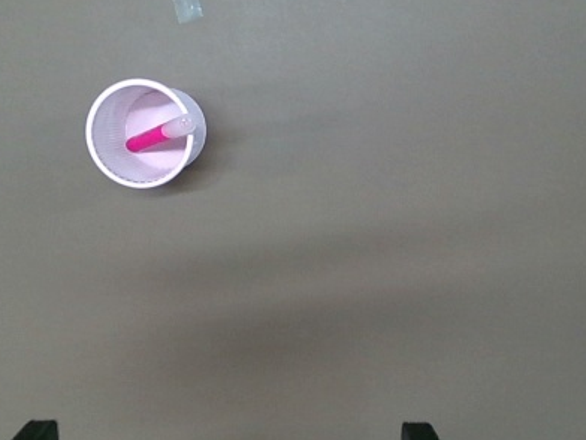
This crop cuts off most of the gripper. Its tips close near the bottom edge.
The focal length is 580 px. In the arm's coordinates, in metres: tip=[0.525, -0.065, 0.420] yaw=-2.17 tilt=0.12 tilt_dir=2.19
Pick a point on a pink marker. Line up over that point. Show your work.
Pink marker: pixel (145, 135)
Spot straight below the gripper: (276, 190)
Gap right in the picture ≈ -0.120 m
Gap up in the picture ≈ 0.060 m
Picture right, in the arm's axes = (cos(yaw), sin(yaw)) = (cos(-2.17), sin(-2.17)) = (-0.564, -0.826)
Picture up, in the arm's axes = (-sin(yaw), cos(yaw)) = (0.826, -0.564)
Move = gap right · picture right + gap up · picture up = -0.120 · (-0.564, -0.826) + 0.060 · (0.826, -0.564) = (0.117, 0.065) m
Target = tip + move = (0.525, -0.065) + (0.117, 0.065) = (0.642, 0.000) m
Length of the move = √(0.117² + 0.065²) = 0.134 m
Lined up to begin with (within 0.02 m)? 0.134 ≥ 0.02, so no
